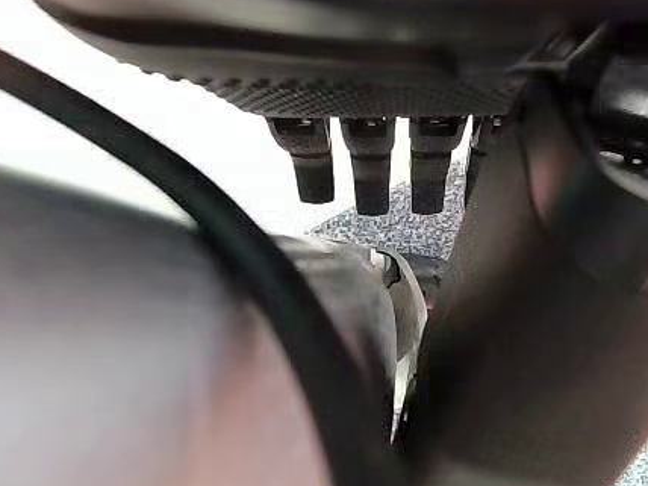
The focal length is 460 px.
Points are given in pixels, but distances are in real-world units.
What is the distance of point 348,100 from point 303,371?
0.045 metres

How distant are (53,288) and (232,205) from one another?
0.025 metres

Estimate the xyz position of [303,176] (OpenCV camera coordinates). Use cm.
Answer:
(-0.6, -2.3, 16.9)

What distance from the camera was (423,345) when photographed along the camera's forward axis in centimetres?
8.6

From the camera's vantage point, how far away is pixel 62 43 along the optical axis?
566 mm

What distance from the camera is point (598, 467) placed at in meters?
0.069

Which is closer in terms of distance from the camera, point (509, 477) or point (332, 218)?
point (509, 477)

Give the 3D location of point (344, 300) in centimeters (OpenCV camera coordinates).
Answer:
(0.4, 1.1, 8.6)

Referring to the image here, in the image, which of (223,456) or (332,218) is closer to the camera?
(223,456)

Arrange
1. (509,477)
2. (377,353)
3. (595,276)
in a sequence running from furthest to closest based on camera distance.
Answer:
1. (377,353)
2. (509,477)
3. (595,276)

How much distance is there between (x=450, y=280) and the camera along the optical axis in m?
0.076

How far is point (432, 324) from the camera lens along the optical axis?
0.081 metres

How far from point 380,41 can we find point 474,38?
0.038 ft

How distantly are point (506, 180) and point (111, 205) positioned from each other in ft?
0.201

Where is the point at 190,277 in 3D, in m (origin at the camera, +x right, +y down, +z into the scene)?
(-0.019, 0.005, 0.072)

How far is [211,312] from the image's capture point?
2.78 inches

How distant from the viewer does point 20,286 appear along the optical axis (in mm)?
68

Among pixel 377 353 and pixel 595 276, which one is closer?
pixel 595 276

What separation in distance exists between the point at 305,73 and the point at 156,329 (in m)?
0.041

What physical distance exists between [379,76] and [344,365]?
0.148ft

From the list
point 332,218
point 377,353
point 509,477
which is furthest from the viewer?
point 332,218

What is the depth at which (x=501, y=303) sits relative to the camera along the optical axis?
0.062 m

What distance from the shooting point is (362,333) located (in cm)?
8.8
